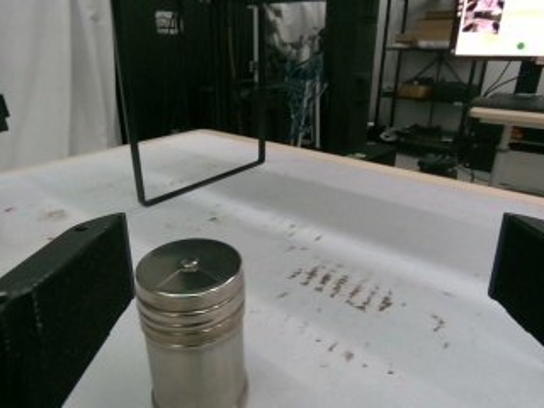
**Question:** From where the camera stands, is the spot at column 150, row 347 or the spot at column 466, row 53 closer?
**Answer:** spot at column 150, row 347

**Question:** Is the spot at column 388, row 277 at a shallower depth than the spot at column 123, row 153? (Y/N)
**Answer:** Y

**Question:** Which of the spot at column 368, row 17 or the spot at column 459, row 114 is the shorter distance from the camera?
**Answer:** spot at column 368, row 17

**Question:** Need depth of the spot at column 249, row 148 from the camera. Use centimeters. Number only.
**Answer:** 60.0

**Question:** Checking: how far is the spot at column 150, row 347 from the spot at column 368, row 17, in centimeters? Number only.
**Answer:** 259.7

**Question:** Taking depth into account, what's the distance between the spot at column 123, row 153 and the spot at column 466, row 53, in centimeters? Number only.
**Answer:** 147.7

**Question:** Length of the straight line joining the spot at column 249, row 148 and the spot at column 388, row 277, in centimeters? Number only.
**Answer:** 37.9

